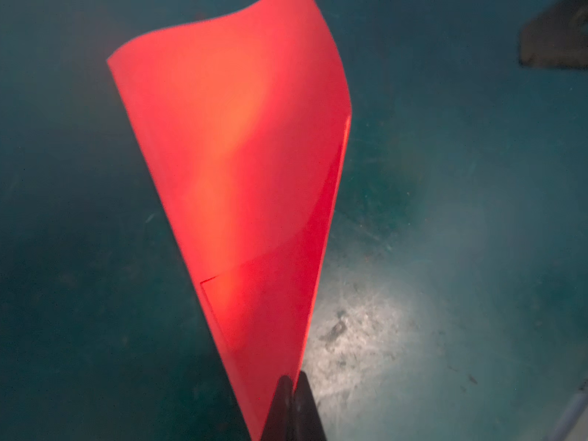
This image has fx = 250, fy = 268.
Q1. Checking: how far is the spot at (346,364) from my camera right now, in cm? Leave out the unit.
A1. 11.8

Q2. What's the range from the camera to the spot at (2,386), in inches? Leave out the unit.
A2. 3.5

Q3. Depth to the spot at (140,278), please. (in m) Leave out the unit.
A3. 0.103

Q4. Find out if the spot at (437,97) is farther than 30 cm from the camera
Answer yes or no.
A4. No.

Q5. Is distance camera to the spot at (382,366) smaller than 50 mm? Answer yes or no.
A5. No.

